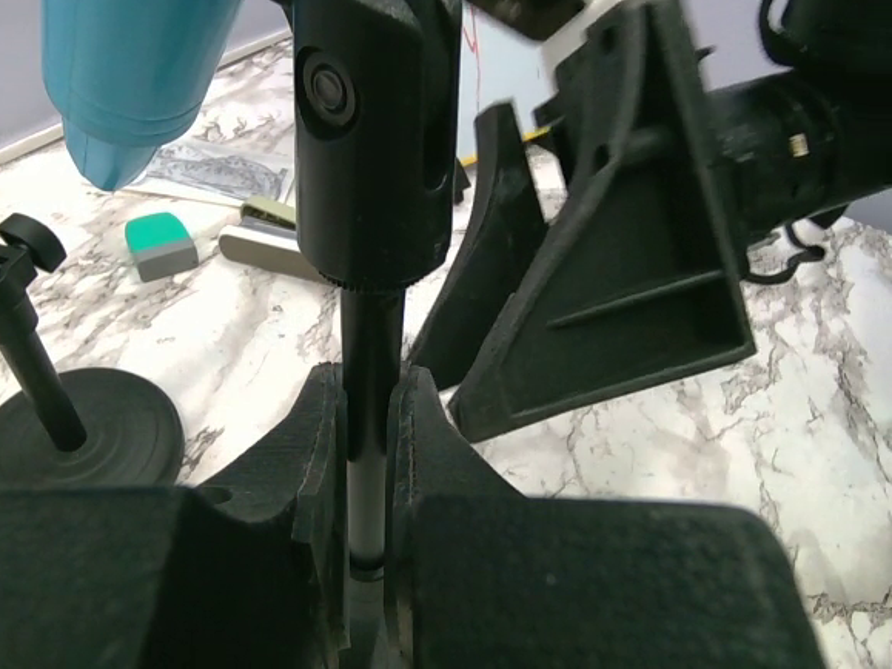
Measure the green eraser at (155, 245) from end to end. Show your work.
Physical size ≈ 4.2 cm
Endpoints: (131, 253), (189, 235)
Size in pixels = √((189 − 131)² + (253 − 235)²) = 61 px
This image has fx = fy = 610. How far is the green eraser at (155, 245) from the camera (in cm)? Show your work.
Depth = focal length × physical size ÷ size in pixels = 610 × 4.2 ÷ 61 = 42.0 cm
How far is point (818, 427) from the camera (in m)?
0.42
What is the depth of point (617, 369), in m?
0.17
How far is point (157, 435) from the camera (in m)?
0.34
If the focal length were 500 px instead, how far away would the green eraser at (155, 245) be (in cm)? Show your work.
Depth = focal length × physical size ÷ size in pixels = 500 × 4.2 ÷ 61 = 34.4 cm
